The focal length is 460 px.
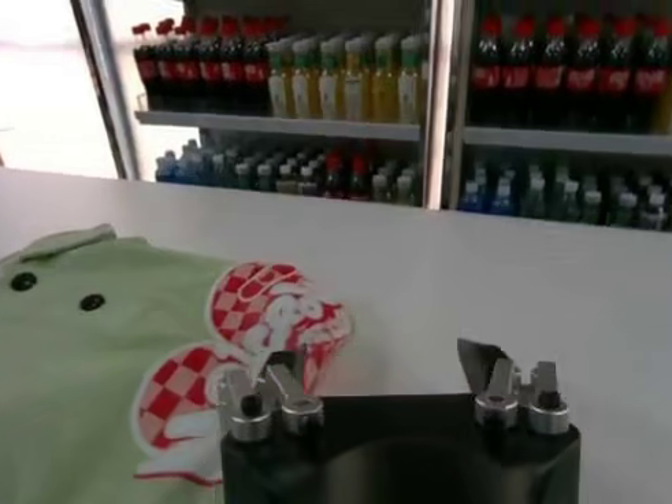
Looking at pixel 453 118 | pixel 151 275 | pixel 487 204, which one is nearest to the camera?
pixel 151 275

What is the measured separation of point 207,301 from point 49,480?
122 millimetres

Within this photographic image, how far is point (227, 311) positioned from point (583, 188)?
1109mm

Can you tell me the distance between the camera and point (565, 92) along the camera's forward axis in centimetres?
101.5

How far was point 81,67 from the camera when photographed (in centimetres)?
222.8

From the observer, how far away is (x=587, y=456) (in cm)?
21.7

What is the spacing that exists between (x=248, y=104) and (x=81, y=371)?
1.163 m

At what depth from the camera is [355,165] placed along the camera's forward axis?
4.171 feet

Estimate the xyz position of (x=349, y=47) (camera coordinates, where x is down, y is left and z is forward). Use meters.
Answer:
(-0.515, -0.036, 1.147)

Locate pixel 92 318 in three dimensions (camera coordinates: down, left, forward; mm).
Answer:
(40, 146, 284)

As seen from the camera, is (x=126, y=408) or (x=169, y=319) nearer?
(x=126, y=408)

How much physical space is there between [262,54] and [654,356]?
119.5 centimetres

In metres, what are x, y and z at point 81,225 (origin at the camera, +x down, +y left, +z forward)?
(-0.028, 0.267, 0.501)

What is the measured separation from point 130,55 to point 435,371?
228.4cm

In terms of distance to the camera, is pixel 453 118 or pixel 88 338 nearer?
pixel 88 338

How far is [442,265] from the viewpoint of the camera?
0.388 metres

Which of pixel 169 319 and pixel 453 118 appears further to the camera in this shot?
pixel 453 118

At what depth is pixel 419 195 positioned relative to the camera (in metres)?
1.240

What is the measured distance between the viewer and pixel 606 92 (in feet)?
3.200

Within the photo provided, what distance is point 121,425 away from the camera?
0.718ft

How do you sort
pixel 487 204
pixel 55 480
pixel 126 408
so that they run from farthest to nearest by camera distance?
pixel 487 204, pixel 126 408, pixel 55 480

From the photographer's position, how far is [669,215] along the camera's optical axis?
3.365 feet

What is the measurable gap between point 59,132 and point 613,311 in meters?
2.771
